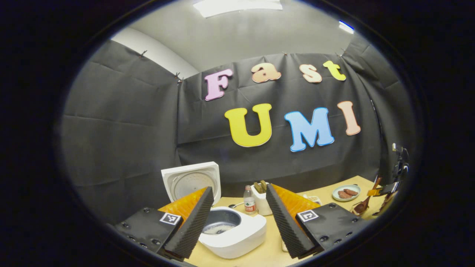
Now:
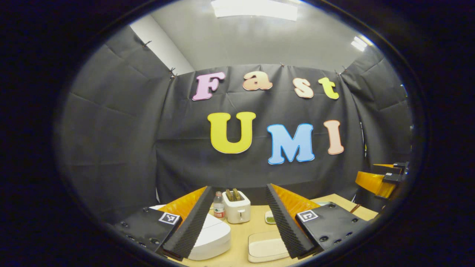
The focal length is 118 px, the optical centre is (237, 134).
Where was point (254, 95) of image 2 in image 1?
[265, 86]
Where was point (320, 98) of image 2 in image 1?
[328, 81]
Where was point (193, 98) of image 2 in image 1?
[206, 99]
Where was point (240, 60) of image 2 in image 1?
[243, 55]
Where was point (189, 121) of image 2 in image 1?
[209, 119]
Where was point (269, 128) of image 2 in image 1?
[286, 116]
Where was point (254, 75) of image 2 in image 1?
[260, 67]
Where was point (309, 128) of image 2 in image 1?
[324, 111]
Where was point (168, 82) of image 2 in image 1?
[176, 87]
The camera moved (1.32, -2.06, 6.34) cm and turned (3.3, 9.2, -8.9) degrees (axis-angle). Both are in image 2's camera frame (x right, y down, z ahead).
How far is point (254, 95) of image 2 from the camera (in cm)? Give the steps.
Same point in image 1: (265, 86)
Lens distortion: too large to triangulate
Estimated depth ≈ 87.4 cm
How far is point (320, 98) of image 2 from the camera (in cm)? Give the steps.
Same point in image 1: (328, 81)
Lens distortion: too large to triangulate
Estimated depth ≈ 79.5 cm
